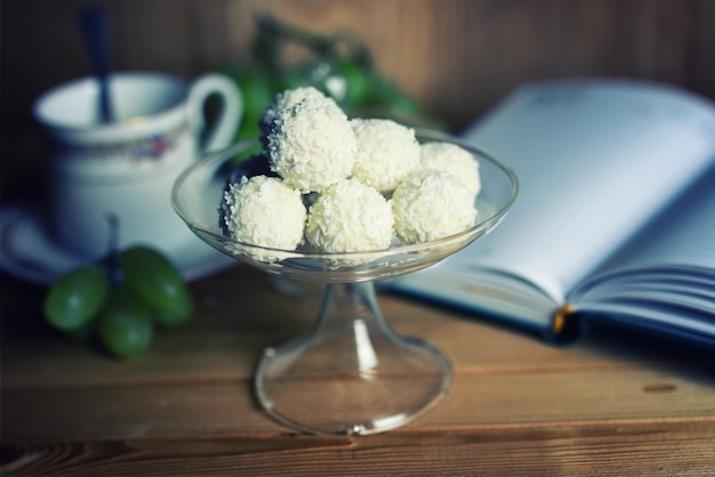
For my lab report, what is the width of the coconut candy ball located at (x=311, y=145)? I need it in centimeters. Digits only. 3.0
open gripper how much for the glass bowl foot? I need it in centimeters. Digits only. 7.2
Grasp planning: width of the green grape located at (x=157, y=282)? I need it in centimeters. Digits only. 1.8
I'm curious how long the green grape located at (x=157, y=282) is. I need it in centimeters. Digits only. 3.5
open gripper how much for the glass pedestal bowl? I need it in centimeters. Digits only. 11.9
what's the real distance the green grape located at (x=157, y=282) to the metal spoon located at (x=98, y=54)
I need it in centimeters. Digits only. 12.3
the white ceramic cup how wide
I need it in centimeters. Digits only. 8.3
